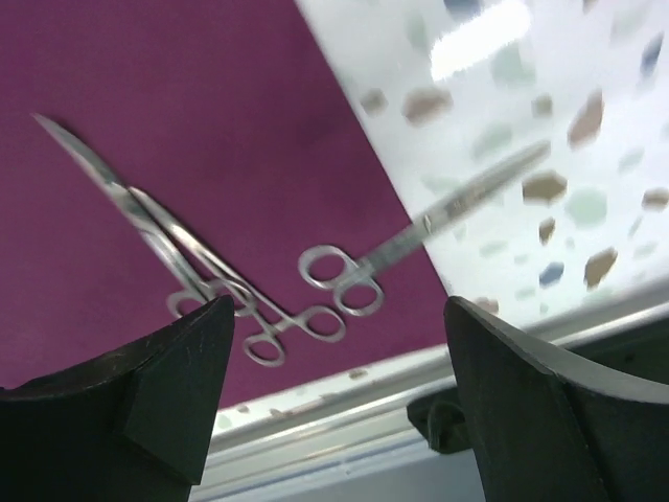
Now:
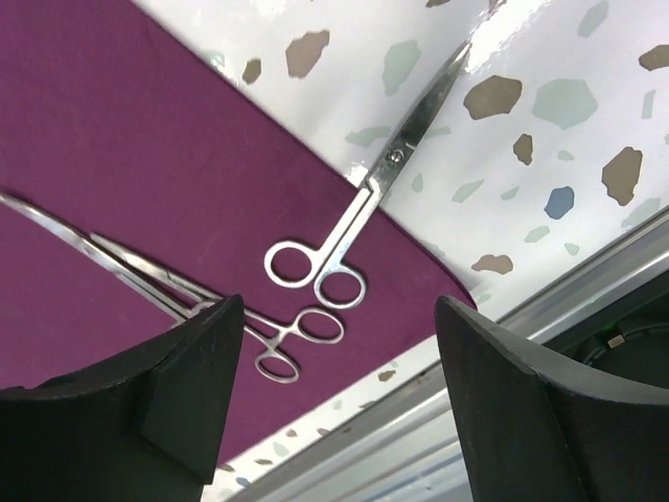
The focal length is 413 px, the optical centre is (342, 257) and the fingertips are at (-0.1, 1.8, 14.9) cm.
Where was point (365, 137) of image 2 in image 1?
[438, 185]
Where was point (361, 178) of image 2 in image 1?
[418, 214]
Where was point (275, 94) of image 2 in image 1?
[382, 127]
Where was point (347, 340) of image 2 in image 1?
[343, 339]
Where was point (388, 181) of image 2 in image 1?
[438, 224]
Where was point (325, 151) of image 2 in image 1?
[401, 184]
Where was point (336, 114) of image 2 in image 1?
[424, 160]
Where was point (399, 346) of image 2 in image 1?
[385, 353]
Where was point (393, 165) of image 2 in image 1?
[448, 213]
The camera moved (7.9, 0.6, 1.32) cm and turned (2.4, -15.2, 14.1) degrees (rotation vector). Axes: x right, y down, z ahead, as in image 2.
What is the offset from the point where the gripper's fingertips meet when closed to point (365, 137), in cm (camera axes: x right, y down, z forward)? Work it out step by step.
Same point in image 1: (438, 185)
Lens distortion: small
Without the rotation = (438, 185) rotated by (-2.4, 15.2, -14.1) degrees = (540, 159)
Disparity in x = 540 - 365 = 175 px
Pixels from centre = 540 - 342 = 198 px
Depth = (focal length * move right - pixels from centre * move ahead) / disparity = (413 * 7.9 - 198 * 1.32) / 175 = (3262.7 - 261.36) / 175 = 3001.34 / 175 = 17.2 cm
Right of the camera = (x - centre x) * depth / focal length = (365 - 342) * 17.2 / 413 = 1.0 cm
Down from the camera = (y - centre y) * depth / focal length = (137 - 257) * 17.2 / 413 = -5.0 cm
From the fingertips = (right, down, depth) - fingertips = (1.0, -5.0, 17.2) - (-0.1, 1.8, 14.9) = (1.1, -6.8, 2.3) cm
Between the fingers? no
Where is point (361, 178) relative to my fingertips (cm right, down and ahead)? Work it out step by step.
Same point in image 1: (418, 214)
Lens distortion: small
Without the rotation = (418, 214) rotated by (-2.4, 15.2, -14.1) degrees = (526, 196)
Disparity in x = 526 - 361 = 165 px
Pixels from centre = 526 - 342 = 184 px
Depth = (focal length * move right - pixels from centre * move ahead) / disparity = (413 * 7.9 - 184 * 1.32) / 165 = (3262.7 - 242.88) / 165 = 3019.82 / 165 = 18.3 cm
Right of the camera = (x - centre x) * depth / focal length = (361 - 342) * 18.3 / 413 = 0.8 cm
Down from the camera = (y - centre y) * depth / focal length = (178 - 257) * 18.3 / 413 = -3.5 cm
From the fingertips = (right, down, depth) - fingertips = (0.8, -3.5, 18.3) - (-0.1, 1.8, 14.9) = (0.9, -5.3, 3.4) cm
Between the fingers? no
